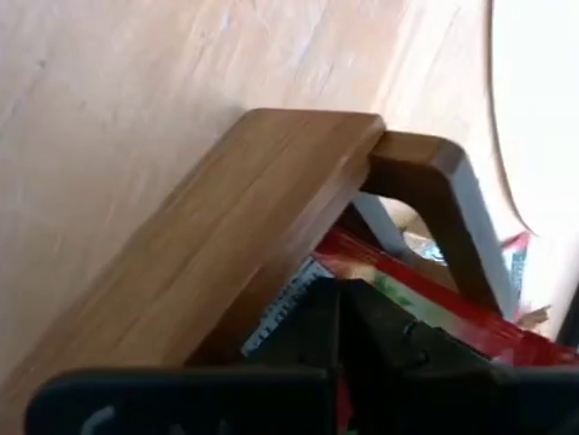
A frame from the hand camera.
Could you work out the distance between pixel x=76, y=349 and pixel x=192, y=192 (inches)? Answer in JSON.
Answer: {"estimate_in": 1.7}
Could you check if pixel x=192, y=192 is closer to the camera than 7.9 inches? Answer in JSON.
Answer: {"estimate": true}
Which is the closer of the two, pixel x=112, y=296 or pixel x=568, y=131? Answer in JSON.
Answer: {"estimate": "pixel x=112, y=296"}
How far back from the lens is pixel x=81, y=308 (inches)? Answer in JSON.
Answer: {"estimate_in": 3.7}
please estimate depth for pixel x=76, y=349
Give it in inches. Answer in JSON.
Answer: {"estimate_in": 3.4}
